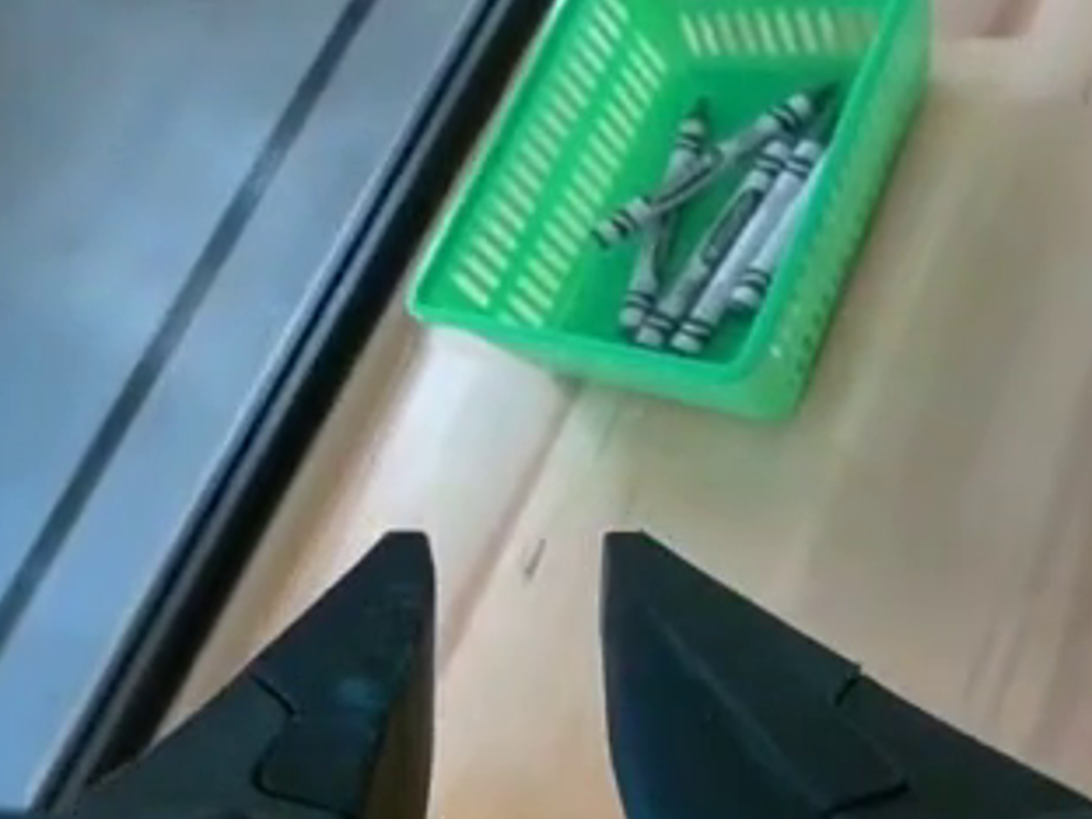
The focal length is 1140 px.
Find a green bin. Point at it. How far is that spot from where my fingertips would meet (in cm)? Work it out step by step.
Where the fingertips would meet: pixel (528, 593), depth ≈ 11.0 cm
Green bin: pixel (722, 5), depth ≈ 36.8 cm
Forward = object depth - fingertip depth = 36.8 - 11.0 = 25.8 cm
Right of the fingertips ≈ 8.7 cm
Down from the fingertips ≈ -14.6 cm
Total distance = √(forward² + right² + down²) = √(25.8² + 8.7² + (-14.6)²) = 30.9 cm
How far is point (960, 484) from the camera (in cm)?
28.4
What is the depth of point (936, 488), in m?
0.287
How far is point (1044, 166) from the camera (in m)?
0.311
